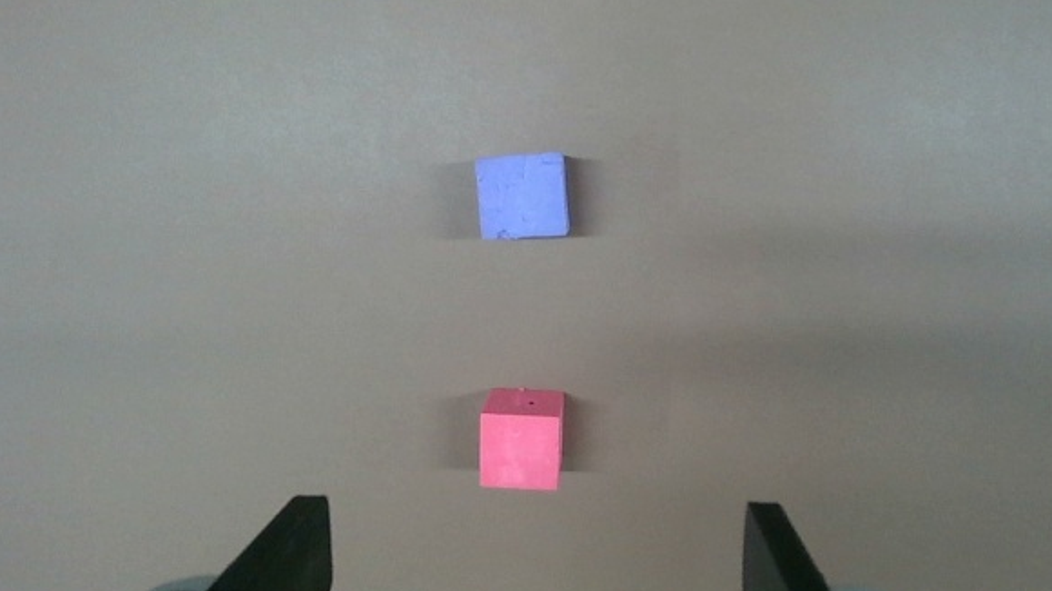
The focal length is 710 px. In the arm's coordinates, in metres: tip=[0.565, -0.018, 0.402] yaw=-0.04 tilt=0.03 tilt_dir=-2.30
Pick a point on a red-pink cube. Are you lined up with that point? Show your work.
Red-pink cube: at (519, 439)
Spot straight below the gripper: (579, 297)
Error right in the picture ≈ -0.045 m
Error up in the picture ≈ -0.100 m
Picture right, in the arm's axes = (cos(yaw), sin(yaw)) = (cos(-0.04), sin(-0.04)) = (0.999, -0.040)
Picture up, in the arm's axes = (-sin(yaw), cos(yaw)) = (0.040, 0.999)
Move = error right × picture right + error up × picture up = -0.045 × (0.999, -0.040) + (-0.100) × (0.040, 0.999) = (-0.049, -0.098) m
Target = tip + move = (0.565, -0.018) + (-0.049, -0.098) = (0.516, -0.116) m
Length of the move = √((-0.049)² + (-0.098)²) = 0.110 m
Lined up (within 0.02 m)? 0.110 ≥ 0.02, so no
